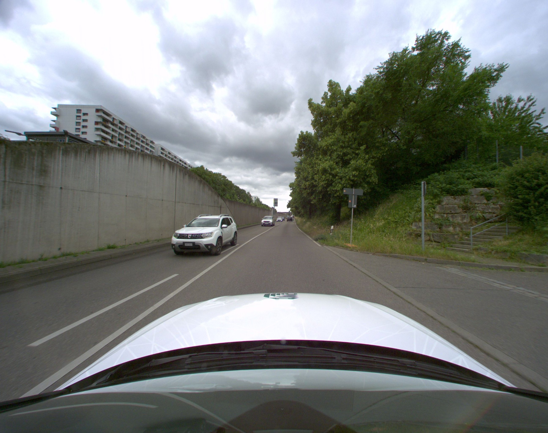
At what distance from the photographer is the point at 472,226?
10.5 m

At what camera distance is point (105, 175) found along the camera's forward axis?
815 cm

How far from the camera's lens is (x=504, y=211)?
27.3 ft

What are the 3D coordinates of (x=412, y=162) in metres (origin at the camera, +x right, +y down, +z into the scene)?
(10.05, -3.92, 15.30)

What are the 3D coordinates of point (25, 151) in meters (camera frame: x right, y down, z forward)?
(-7.04, -1.76, 5.72)

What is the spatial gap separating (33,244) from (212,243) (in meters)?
5.03

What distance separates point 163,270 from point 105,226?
451 cm

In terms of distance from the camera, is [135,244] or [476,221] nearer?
[135,244]

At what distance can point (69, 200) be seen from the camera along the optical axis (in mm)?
6891

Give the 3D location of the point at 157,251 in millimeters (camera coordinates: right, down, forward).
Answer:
(-5194, 1559, 8869)

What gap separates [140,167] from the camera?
10.1 m

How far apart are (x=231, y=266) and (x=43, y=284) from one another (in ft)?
13.7

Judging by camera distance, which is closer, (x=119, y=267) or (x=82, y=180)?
(x=119, y=267)

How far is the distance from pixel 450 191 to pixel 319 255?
30.9 ft

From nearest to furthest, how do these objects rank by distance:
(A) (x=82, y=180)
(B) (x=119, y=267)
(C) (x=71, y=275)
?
(C) (x=71, y=275), (B) (x=119, y=267), (A) (x=82, y=180)

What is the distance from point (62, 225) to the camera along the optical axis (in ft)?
22.0

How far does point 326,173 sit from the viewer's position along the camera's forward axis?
1469 centimetres

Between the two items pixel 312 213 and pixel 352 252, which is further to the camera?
pixel 312 213

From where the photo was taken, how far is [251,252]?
8786 millimetres

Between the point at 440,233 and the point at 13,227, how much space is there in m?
15.9

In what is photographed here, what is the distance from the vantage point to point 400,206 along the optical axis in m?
12.8

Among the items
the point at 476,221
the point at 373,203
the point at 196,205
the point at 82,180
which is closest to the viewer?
the point at 82,180

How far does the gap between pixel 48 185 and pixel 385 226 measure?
1448 cm
